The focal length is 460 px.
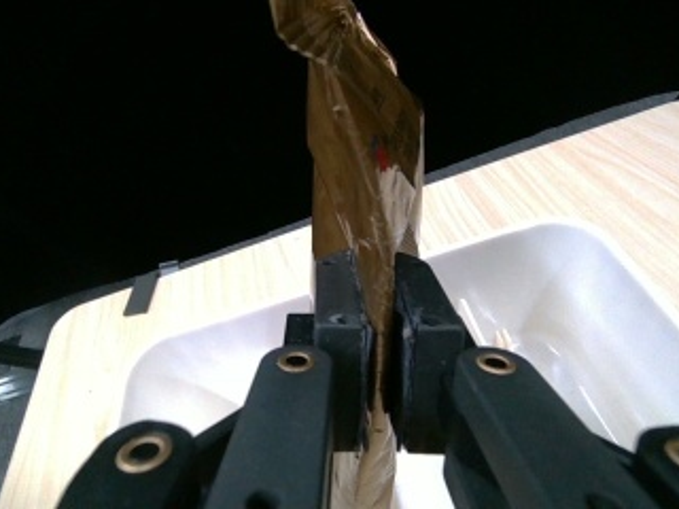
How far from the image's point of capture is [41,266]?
111.2 cm

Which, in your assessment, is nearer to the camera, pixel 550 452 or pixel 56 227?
pixel 550 452

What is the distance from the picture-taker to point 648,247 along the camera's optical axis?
0.311 metres

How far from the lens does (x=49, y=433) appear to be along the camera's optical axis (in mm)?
320

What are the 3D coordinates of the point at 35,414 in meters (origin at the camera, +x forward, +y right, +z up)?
(0.336, -0.230, -0.121)

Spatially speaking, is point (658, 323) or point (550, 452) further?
point (658, 323)

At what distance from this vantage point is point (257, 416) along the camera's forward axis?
60 millimetres

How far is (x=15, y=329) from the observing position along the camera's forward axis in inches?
54.63

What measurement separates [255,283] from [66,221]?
2.795 feet

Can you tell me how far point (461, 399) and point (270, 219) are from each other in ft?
3.289

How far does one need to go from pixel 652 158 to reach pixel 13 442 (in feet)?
4.671

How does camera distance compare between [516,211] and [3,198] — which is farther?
[3,198]

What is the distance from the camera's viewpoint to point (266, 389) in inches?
2.57

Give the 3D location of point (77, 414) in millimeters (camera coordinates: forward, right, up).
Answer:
(326, -192, -117)

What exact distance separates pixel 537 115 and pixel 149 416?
3.267ft

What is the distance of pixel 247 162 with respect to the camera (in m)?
0.942

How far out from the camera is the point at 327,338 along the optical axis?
79 millimetres

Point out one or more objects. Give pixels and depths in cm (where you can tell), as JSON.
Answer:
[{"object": "gold-brown packet", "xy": [361, 128]}, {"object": "white tray", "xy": [561, 308], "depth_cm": 25.2}]
